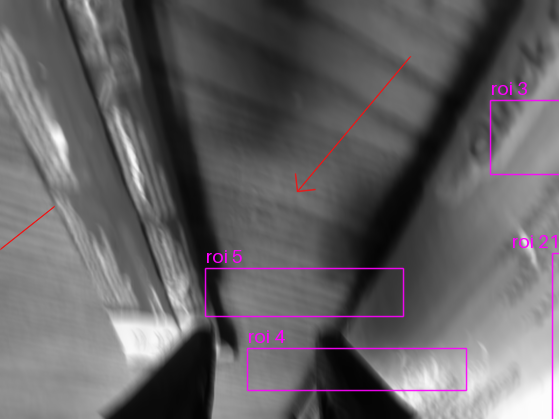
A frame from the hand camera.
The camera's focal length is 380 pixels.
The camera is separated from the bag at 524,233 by 6.3 cm.
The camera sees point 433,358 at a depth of 8.2 cm.
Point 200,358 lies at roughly 8.2 cm from the camera.
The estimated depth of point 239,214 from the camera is 9.2 cm.
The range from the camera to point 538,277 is 6.6 cm.
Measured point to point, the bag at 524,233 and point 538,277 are 0.9 cm apart.
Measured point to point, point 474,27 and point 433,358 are 6.7 cm apart.
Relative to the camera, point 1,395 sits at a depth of 13.2 cm.
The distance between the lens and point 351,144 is 8.2 cm.
